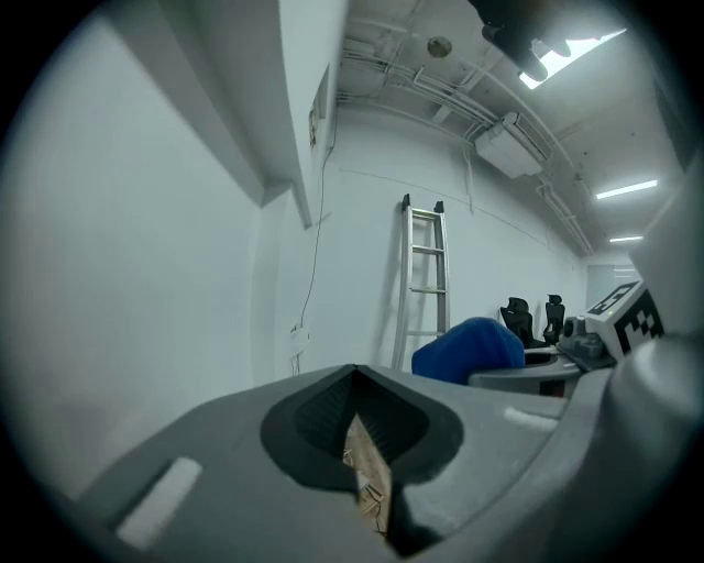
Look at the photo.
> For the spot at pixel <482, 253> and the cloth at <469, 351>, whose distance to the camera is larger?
The spot at pixel <482, 253>.
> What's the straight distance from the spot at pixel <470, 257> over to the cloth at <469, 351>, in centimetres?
~204.7cm.
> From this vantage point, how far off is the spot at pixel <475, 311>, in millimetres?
~1748mm.
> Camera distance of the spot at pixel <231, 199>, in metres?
~0.415m.
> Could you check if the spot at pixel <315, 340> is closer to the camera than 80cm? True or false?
False.
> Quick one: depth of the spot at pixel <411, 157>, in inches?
~62.4in.
